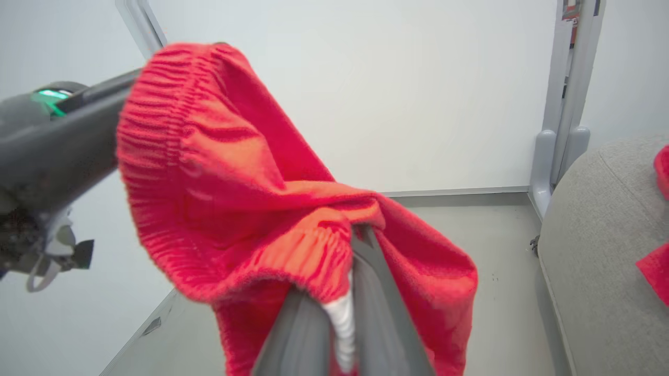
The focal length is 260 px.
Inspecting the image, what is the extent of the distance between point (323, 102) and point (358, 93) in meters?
0.102

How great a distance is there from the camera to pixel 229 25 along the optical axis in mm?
658

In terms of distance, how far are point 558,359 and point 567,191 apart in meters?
0.290

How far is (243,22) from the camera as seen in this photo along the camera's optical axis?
25.30 inches

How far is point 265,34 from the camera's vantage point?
646 millimetres

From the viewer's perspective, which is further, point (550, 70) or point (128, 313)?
point (128, 313)

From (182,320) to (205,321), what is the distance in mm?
82

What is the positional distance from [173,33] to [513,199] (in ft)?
3.589

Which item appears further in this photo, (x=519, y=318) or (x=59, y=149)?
(x=519, y=318)

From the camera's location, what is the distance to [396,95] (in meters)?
0.639

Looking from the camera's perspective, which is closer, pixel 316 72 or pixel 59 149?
pixel 59 149

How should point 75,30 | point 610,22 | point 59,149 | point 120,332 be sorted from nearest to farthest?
point 59,149
point 610,22
point 75,30
point 120,332

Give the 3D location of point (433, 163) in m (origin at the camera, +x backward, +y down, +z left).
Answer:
(-0.712, -0.067, -0.279)

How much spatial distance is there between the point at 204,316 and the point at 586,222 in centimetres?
84.2

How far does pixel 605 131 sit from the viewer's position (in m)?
0.542

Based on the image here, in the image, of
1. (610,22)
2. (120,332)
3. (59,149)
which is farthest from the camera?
(120,332)

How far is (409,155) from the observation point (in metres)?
0.720

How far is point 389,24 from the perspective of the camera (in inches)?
21.96

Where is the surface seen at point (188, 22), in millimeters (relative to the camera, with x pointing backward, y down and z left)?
(-682, -452, 395)

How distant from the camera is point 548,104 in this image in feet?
1.811

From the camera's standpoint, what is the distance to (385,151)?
0.735m

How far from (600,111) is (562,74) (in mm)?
122

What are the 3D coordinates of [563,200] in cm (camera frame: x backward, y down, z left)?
(-37.2, 1.8, -34.4)
